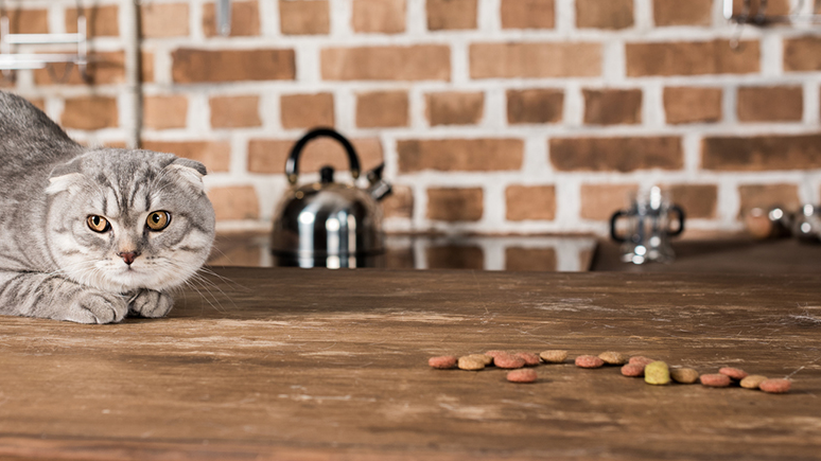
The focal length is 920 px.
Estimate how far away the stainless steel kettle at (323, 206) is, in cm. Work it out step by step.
Edge pixels: (328, 127), (328, 267)
Actual size ≈ 27.1 cm
Size in the image = 267 − 127 = 140 px
Depth = focal length × actual size ÷ size in the image = 920 × 27.1 ÷ 140 = 178.1 cm
